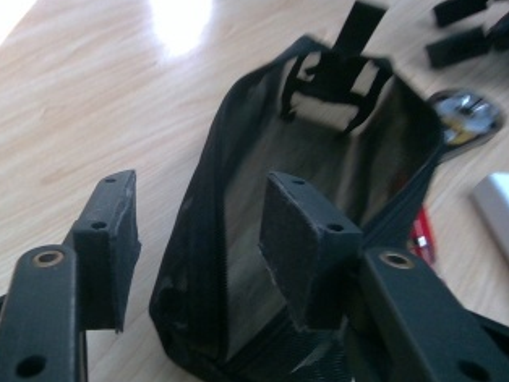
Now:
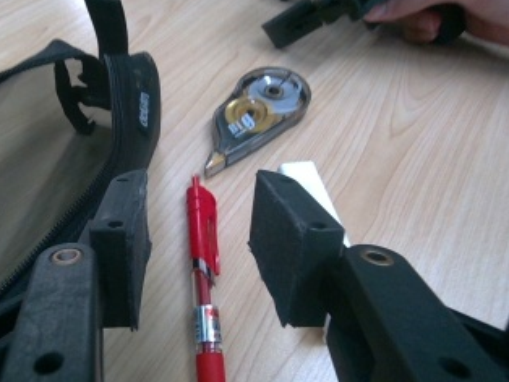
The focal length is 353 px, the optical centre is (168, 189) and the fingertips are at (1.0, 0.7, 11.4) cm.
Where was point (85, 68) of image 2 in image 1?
[319, 62]
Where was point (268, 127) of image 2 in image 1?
[462, 142]
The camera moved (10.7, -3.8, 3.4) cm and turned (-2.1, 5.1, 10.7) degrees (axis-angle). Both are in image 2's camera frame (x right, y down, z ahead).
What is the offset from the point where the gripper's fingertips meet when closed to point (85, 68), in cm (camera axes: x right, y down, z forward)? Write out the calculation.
Same point in image 1: (319, 62)
Lens distortion: small
Corrected for the turn = (319, 62) rotated by (2.1, -5.1, -10.7) degrees = (259, 29)
Shift in x = 259 - 85 = 174 px
Pixels from centre = 259 - 168 = 91 px
Depth = (focal length · move right - pixels from centre · move ahead) / shift = (353 · 10.7 - 91 · 3.4) / 174 = (3777.1 - 309.4) / 174 = 3467.7 / 174 = 19.9 cm
Right of the camera = (x - centre x) · depth / focal length = (85 - 168) · 19.9 / 353 = -4.7 cm
Down from the camera = (y - centre y) · depth / focal length = (68 - 189) · 19.9 / 353 = -6.8 cm
From the fingertips = (right, down, depth) - fingertips = (-4.7, -6.8, 19.9) - (1.0, 0.7, 11.4) = (-5.7, -7.5, 8.5) cm
Between the fingers? no
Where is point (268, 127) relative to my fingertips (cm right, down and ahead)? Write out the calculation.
Same point in image 1: (462, 142)
Lens distortion: small
Corrected for the turn = (462, 142) rotated by (2.1, -5.1, -10.7) degrees = (401, 84)
Shift in x = 401 - 268 = 133 px
Pixels from centre = 401 - 168 = 233 px
Depth = (focal length · move right - pixels from centre · move ahead) / shift = (353 · 10.7 - 233 · 3.4) / 133 = (3777.1 - 792.2) / 133 = 2984.9 / 133 = 22.4 cm
Right of the camera = (x - centre x) · depth / focal length = (268 - 168) · 22.4 / 353 = 6.3 cm
Down from the camera = (y - centre y) · depth / focal length = (127 - 189) · 22.4 / 353 = -3.9 cm
From the fingertips = (right, down, depth) - fingertips = (6.3, -3.9, 22.4) - (1.0, 0.7, 11.4) = (5.3, -4.6, 11.0) cm
Between the fingers? no
